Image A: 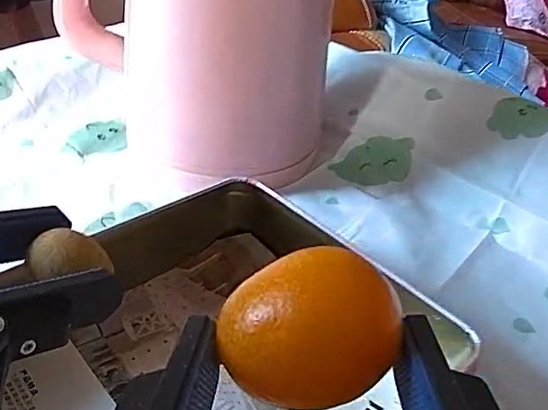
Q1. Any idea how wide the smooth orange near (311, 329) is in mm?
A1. The width of the smooth orange near (311, 329) is 38 millimetres.

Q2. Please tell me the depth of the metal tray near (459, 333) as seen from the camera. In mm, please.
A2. In this image, the depth of the metal tray near (459, 333) is roughly 202 millimetres.

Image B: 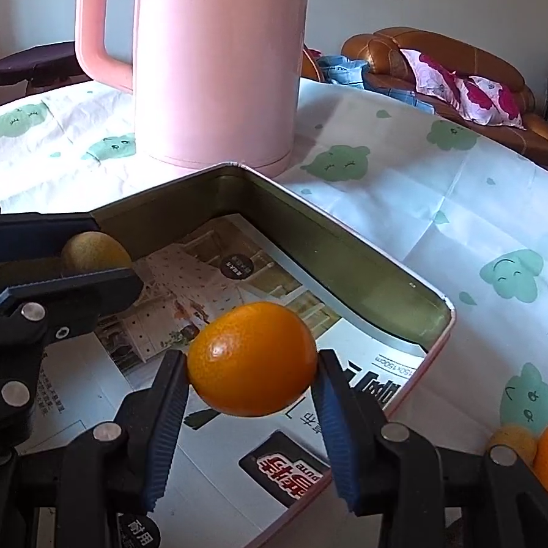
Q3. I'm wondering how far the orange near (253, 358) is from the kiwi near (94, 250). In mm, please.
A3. Straight-line distance, the kiwi near (94, 250) to the orange near (253, 358): 71 millimetres.

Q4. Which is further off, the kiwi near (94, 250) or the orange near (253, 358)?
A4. In terms of distance to the camera, between the kiwi near (94, 250) and the orange near (253, 358) the larger belongs to the kiwi.

